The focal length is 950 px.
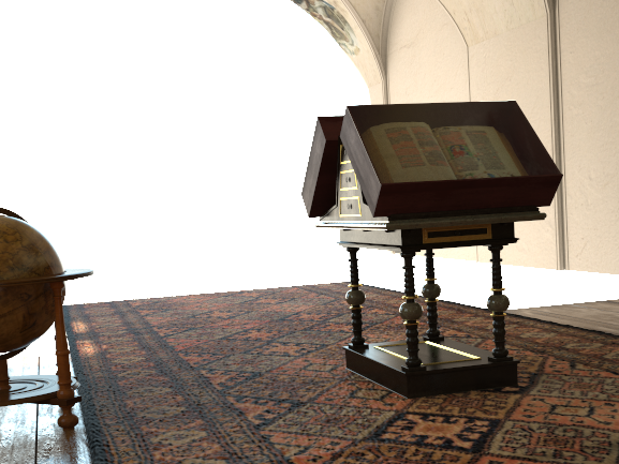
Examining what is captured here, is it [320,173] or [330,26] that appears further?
[330,26]

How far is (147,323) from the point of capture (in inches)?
449

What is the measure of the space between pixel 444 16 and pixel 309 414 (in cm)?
1516

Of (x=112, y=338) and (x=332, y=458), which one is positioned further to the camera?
(x=112, y=338)

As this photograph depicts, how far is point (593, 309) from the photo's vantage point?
10.4 metres

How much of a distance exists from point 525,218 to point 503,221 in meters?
0.15

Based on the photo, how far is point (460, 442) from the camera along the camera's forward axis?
5.01m

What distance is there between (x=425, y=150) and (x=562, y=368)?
2.04 metres

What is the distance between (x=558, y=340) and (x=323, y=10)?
16607 mm

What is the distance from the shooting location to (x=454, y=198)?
603 cm

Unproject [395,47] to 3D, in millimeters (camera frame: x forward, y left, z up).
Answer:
(22517, -2016, 4317)

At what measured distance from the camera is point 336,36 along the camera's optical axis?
2423 centimetres

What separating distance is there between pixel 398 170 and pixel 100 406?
262 cm

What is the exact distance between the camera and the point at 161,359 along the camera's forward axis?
27.9 feet

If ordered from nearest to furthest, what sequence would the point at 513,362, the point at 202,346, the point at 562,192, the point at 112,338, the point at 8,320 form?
the point at 8,320 → the point at 513,362 → the point at 202,346 → the point at 112,338 → the point at 562,192

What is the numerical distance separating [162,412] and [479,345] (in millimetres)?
3128

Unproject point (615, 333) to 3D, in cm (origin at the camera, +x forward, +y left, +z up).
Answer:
(855, -277, -92)

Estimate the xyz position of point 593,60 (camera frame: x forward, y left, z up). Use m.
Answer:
(14.58, -4.33, 2.61)

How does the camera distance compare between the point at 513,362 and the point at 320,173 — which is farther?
the point at 320,173

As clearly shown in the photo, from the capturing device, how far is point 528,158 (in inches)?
245

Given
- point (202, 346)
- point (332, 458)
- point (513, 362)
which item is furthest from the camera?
point (202, 346)

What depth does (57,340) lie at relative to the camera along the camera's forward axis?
5.97m

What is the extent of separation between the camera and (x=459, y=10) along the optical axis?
1823 cm
